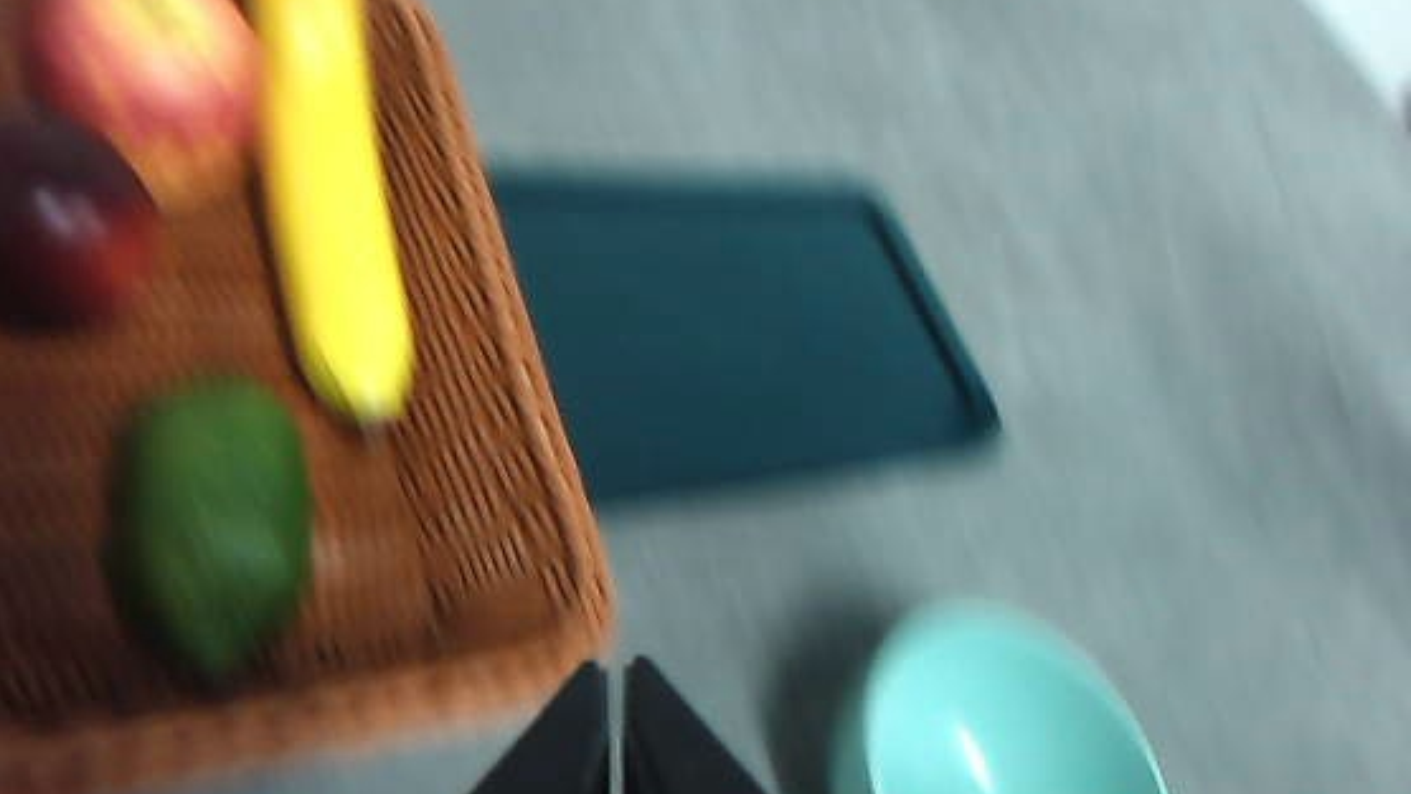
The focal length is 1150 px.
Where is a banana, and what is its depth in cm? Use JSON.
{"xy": [321, 135], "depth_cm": 38.3}
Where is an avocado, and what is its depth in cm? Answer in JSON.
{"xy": [211, 490], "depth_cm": 30.2}
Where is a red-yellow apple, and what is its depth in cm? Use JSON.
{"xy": [145, 49], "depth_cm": 34.6}
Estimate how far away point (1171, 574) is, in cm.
53.7
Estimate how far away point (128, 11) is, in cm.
34.6
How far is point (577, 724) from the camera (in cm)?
10.5
